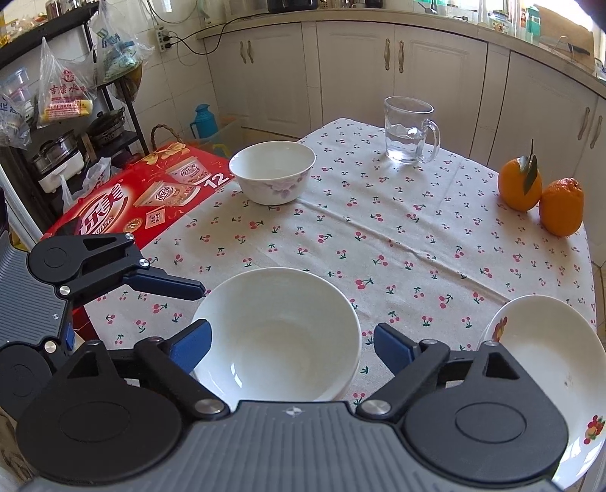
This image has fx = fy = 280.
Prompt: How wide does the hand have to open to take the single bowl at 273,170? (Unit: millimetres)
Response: ~92 millimeters

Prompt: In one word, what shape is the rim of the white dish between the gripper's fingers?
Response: round

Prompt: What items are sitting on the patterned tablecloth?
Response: bowls, a plate, a glass mug, two oranges, a red package

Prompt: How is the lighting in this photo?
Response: bright, from a window at upper right

